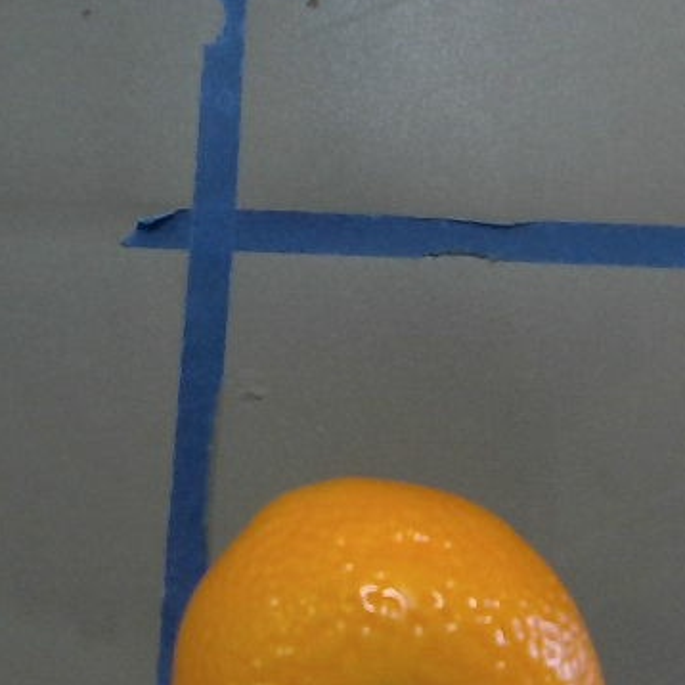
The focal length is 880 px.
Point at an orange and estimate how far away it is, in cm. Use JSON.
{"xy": [370, 599], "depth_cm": 13.7}
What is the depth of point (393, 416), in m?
0.199
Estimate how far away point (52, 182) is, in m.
0.209
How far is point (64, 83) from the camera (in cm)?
21.3
